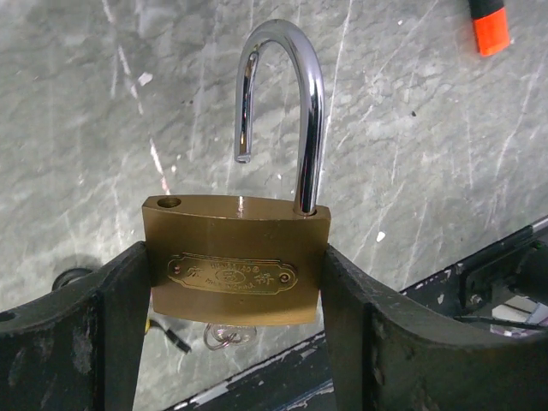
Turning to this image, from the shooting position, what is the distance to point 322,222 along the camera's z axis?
0.128 metres

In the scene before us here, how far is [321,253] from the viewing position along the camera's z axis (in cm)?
13.2

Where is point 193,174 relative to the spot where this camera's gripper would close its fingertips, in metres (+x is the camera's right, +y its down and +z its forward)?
(-0.043, -0.040, 0.109)

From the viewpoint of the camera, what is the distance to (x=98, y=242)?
0.798 feet

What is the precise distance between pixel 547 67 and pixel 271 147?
1.020 ft

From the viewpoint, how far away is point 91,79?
0.214 m

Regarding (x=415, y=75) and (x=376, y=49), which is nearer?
(x=376, y=49)

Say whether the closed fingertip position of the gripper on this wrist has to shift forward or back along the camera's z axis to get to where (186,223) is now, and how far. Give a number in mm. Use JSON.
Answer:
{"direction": "back", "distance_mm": 24}

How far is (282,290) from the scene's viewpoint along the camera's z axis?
13.3 cm

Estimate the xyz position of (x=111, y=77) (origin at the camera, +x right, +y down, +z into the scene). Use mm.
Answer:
(-99, -78, 219)

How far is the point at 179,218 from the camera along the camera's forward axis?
0.125 meters

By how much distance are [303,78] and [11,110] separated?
0.595 feet

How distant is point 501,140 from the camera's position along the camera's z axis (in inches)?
15.16

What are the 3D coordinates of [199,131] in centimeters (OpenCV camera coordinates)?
(-5.1, -5.1, 25.1)

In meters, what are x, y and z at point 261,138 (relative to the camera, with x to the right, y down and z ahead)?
(-0.009, -0.049, 0.272)

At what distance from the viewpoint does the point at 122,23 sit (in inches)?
8.40

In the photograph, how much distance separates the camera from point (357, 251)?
1.130 feet

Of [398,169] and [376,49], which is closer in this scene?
[376,49]

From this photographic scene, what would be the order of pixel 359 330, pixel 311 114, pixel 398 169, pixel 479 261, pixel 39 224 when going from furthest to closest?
1. pixel 479 261
2. pixel 398 169
3. pixel 39 224
4. pixel 311 114
5. pixel 359 330

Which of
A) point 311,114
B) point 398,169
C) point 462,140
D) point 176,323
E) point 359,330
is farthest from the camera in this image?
point 462,140

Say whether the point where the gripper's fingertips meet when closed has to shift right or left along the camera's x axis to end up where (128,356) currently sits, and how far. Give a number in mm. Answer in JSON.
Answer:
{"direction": "left", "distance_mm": 30}

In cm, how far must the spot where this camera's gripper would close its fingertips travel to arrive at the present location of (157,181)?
12.5

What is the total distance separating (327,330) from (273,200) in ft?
0.162

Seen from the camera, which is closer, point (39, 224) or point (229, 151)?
point (39, 224)

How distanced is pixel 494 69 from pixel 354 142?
0.164 metres

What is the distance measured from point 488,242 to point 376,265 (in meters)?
0.158

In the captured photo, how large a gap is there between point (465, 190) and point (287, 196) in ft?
0.668
